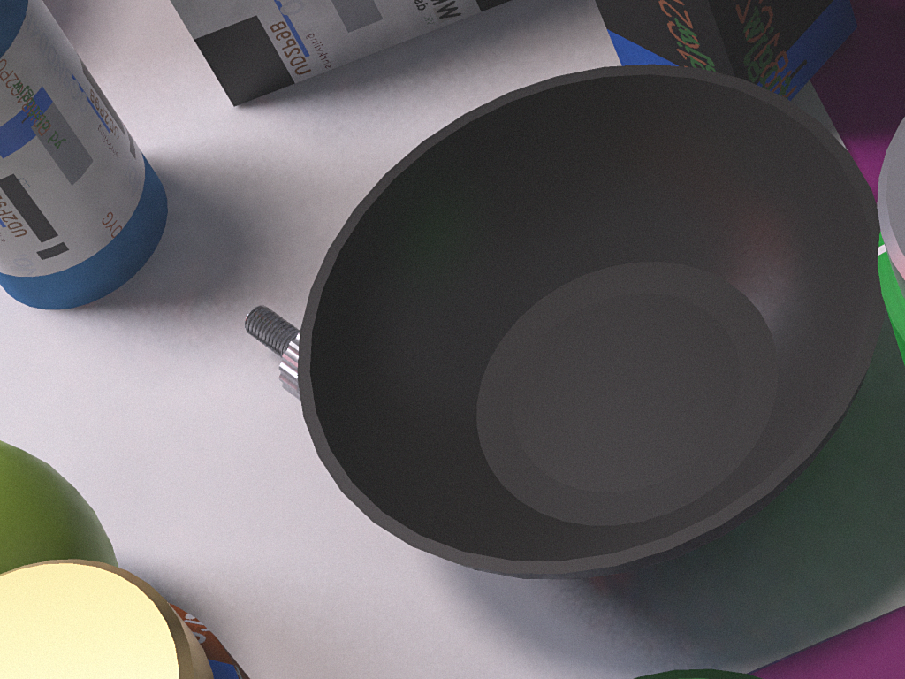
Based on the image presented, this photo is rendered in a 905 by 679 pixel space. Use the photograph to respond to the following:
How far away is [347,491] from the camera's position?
0.569 meters

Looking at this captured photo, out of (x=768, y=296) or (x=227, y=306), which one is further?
(x=227, y=306)

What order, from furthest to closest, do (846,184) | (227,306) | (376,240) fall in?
(227,306)
(376,240)
(846,184)

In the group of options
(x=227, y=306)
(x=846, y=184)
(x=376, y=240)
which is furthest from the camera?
(x=227, y=306)

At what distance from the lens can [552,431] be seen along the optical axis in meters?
0.604

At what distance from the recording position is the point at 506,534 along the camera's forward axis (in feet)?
1.910

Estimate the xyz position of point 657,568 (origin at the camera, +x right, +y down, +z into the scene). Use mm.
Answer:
(45, 50, 580)

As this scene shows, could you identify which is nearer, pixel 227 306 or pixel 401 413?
pixel 401 413

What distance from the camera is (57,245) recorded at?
65.6 centimetres

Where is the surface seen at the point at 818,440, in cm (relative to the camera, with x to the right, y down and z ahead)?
(7.4, 2.0, 53.9)

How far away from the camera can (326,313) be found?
1.973 feet

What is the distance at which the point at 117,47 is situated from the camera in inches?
28.50

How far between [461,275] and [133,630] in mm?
175

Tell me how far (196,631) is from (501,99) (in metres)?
0.177

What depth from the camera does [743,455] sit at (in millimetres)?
584

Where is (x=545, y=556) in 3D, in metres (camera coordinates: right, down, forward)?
(0.020, 0.046, 0.571)

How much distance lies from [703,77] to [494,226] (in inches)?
2.43

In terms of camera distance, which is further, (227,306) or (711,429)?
(227,306)

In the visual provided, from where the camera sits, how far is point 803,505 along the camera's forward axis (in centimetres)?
57.8

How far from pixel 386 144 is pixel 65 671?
23.4 cm

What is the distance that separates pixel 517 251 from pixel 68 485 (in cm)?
12.0

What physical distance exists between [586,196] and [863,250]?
7.9 cm

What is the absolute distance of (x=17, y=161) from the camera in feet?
2.073
